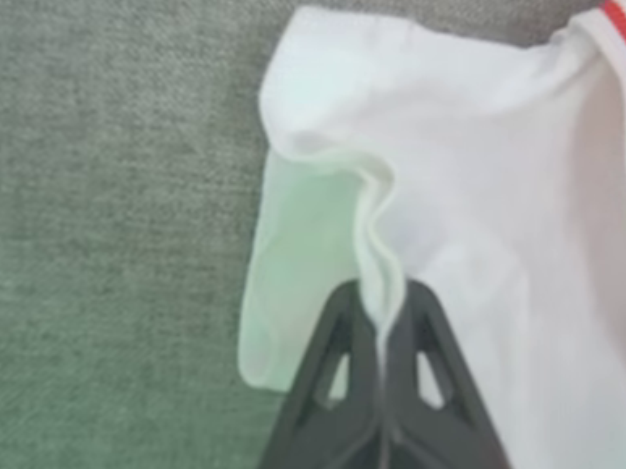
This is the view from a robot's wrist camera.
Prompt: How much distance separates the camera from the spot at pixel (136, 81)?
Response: 119 millimetres

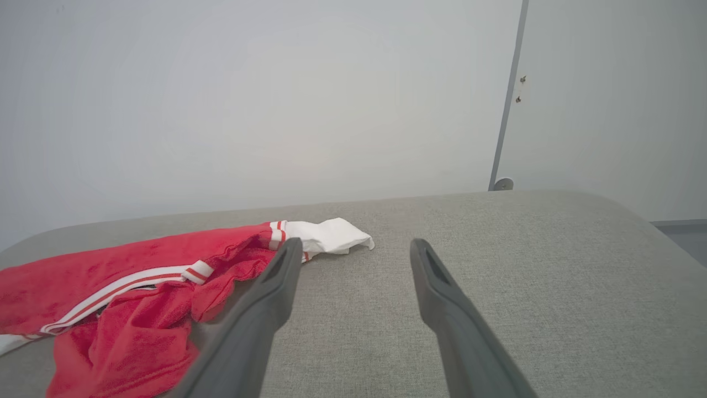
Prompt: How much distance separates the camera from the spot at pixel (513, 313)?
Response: 245 millimetres

